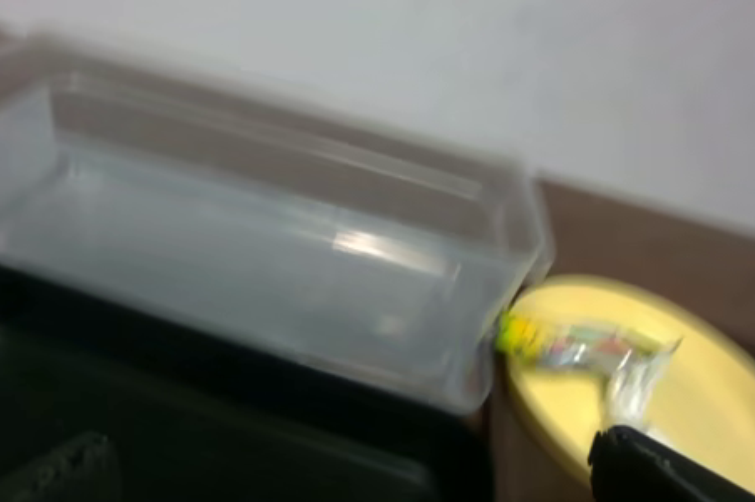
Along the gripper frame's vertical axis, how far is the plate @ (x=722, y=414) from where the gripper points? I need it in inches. Move the gripper 6.5 inches down.
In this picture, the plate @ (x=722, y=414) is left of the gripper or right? That's right.
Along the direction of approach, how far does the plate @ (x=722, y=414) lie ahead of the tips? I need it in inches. Roughly 7.7 inches.
